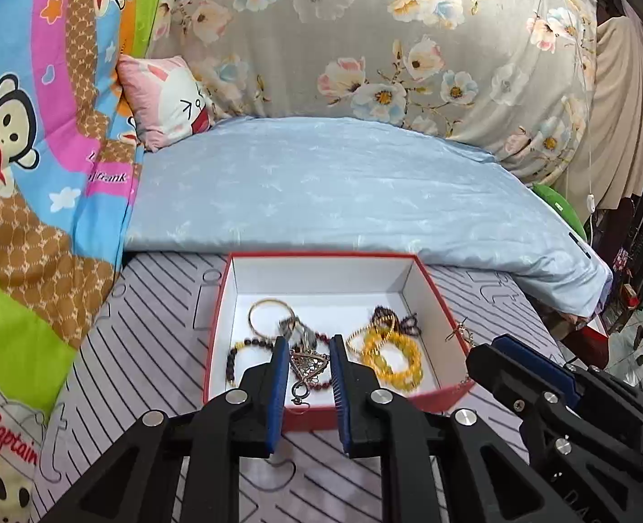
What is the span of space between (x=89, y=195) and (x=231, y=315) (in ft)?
1.24

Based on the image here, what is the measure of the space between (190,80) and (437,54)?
0.92 m

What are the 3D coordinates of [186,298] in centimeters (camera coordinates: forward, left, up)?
(32.1, 17.1, -4.6)

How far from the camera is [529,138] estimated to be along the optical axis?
2.844 feet

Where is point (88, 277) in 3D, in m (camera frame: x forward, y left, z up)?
(0.303, 0.343, -0.020)

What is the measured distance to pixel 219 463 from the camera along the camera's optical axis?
4.9cm

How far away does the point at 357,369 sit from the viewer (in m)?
0.09

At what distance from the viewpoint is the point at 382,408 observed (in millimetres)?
71

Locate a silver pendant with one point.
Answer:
(307, 367)

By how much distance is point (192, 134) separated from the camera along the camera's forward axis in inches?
31.90

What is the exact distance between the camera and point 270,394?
80mm

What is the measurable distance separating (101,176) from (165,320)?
36.6 cm

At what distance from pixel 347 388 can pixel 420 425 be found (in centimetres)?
2.7

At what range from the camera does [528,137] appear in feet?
2.83

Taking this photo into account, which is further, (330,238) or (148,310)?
(330,238)

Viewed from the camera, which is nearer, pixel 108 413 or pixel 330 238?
pixel 108 413

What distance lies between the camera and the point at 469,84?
84.0 cm

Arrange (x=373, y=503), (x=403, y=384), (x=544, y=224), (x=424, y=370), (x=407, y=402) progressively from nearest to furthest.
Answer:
(x=407, y=402)
(x=373, y=503)
(x=403, y=384)
(x=424, y=370)
(x=544, y=224)
